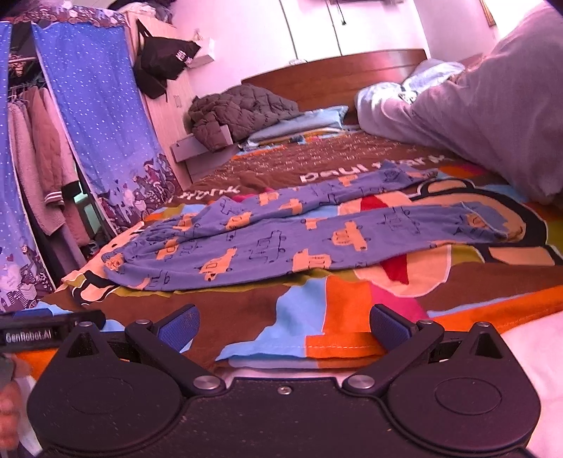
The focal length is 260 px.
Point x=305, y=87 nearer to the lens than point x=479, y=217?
Nope.
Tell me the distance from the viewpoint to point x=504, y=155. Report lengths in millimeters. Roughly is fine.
295
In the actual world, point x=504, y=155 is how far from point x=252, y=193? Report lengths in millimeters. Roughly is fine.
564
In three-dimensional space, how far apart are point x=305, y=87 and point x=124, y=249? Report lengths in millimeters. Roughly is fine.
1748
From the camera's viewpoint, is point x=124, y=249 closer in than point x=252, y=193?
Yep.
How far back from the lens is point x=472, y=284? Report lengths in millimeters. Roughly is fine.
187
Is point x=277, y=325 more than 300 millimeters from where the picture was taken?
Nope.
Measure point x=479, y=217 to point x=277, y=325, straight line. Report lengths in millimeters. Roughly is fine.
303
